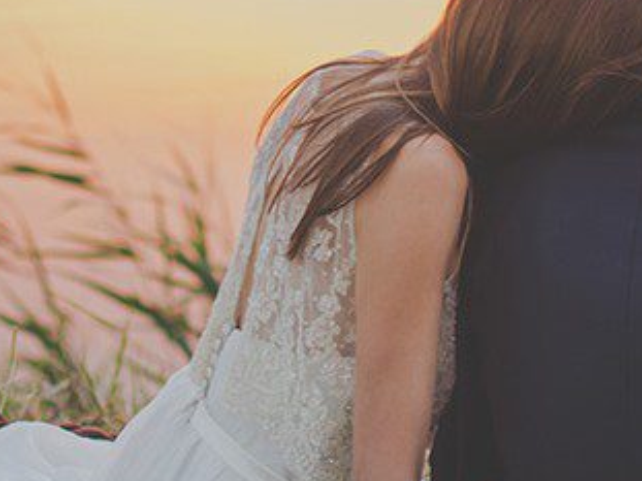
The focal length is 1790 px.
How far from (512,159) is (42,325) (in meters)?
2.35

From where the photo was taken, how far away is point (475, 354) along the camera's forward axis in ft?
6.82

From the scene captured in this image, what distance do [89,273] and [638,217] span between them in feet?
8.89

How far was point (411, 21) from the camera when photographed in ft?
22.3

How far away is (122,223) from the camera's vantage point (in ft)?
14.2

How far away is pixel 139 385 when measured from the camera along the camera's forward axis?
416 cm

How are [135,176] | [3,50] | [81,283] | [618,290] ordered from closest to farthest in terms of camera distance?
[618,290]
[81,283]
[135,176]
[3,50]

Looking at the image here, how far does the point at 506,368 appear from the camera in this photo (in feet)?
6.55

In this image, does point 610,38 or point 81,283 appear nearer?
point 610,38

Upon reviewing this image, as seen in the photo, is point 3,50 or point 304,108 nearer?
point 304,108

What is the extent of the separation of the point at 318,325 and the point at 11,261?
2548 millimetres

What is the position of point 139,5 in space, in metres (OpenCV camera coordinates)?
(-0.75, -0.97, 7.34)

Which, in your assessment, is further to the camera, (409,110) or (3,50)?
(3,50)

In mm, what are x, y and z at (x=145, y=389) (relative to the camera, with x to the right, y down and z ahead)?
(-407, 345, 4132)

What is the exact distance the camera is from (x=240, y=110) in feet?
20.1

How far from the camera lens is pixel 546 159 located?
196 centimetres

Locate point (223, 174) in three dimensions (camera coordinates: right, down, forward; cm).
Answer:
(-29, -20, 542)

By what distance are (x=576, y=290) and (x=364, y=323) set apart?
0.78 ft

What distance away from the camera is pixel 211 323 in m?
2.30

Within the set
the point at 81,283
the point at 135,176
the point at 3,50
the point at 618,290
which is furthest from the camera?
the point at 3,50

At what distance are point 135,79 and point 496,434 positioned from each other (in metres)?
4.56

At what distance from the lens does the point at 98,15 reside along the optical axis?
7238 millimetres

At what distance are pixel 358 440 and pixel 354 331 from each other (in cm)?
15
